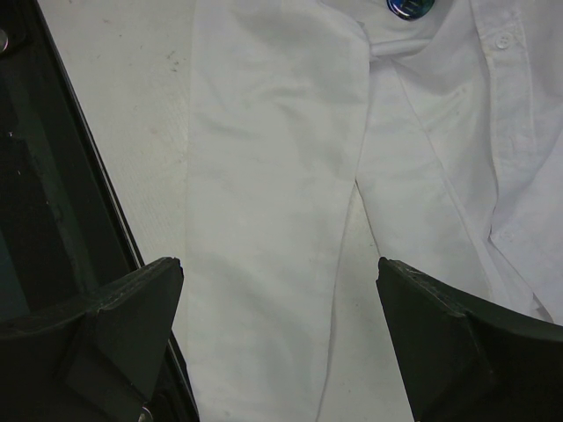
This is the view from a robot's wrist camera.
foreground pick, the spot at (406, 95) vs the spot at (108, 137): the spot at (406, 95)
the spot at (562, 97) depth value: 28.4cm
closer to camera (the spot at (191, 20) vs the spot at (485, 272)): the spot at (485, 272)
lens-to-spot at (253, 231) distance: 33.5cm
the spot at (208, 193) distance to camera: 34.4cm
